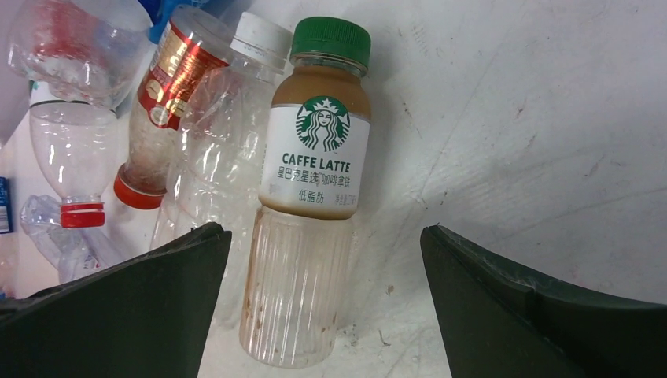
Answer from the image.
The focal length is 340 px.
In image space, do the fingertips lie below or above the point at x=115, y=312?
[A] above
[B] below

A

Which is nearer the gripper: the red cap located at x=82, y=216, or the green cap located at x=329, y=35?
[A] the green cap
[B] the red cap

A

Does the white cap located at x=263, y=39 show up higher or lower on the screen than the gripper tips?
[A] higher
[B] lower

A

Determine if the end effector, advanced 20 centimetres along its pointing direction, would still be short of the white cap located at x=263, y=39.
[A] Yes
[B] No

B

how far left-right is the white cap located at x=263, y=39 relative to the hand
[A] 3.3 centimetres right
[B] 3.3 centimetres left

B

